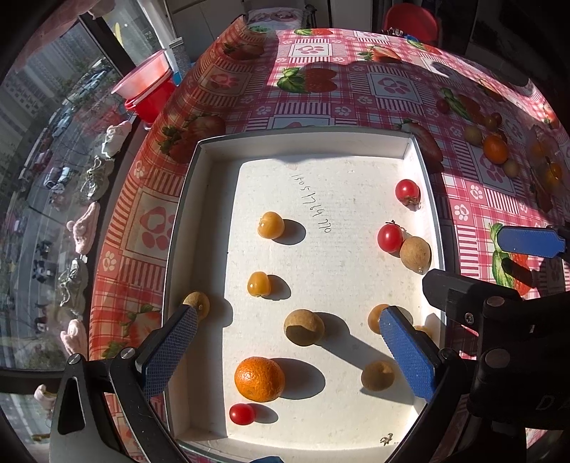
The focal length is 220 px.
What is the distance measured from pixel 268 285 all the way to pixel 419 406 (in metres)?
0.169

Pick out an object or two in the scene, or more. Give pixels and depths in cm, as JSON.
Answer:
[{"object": "white tray", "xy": [199, 199], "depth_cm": 19.9}]

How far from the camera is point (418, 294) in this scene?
0.155 metres

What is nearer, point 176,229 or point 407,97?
point 176,229

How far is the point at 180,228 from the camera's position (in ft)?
0.571

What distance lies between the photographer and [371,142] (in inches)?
7.13

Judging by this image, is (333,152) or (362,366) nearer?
(362,366)

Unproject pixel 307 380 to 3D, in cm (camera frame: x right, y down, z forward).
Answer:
(1.6, 10.8, 14.9)

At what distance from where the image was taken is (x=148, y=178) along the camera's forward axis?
0.625ft

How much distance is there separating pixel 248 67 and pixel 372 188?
0.994 feet

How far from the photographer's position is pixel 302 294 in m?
0.169

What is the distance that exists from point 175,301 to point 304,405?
5.39 inches

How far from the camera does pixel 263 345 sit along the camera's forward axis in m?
0.162

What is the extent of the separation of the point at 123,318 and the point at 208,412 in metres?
0.120

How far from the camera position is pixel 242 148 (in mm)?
201

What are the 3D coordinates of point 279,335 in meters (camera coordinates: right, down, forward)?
(-0.006, 0.073, 0.162)

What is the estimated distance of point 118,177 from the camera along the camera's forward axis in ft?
2.846

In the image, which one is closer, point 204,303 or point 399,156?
point 204,303
